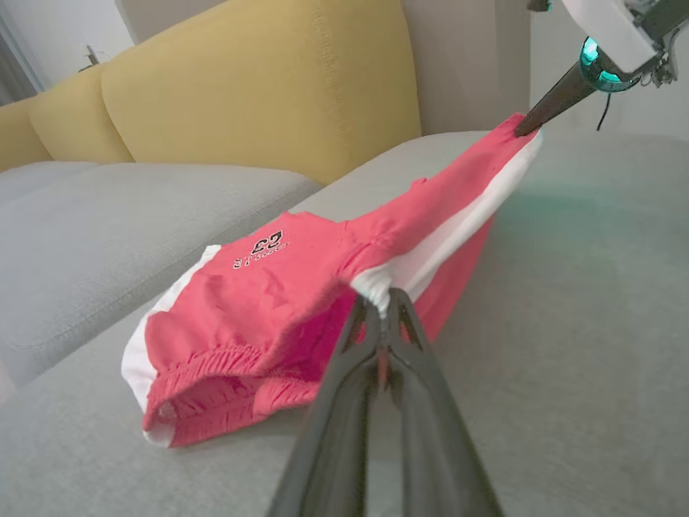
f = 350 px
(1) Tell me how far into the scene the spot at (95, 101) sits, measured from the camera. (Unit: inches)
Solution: 53.9 inches.
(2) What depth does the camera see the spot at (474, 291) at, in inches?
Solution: 9.7 inches.
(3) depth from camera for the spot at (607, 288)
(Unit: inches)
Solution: 9.1 inches.
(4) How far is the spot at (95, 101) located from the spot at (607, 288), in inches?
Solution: 66.4 inches.
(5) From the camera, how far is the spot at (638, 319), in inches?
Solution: 8.2 inches.
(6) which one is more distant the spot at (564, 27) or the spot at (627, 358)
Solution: The spot at (564, 27).
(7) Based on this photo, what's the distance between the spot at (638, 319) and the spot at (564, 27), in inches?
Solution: 35.9 inches.
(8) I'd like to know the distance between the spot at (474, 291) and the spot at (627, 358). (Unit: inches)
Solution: 4.0 inches.
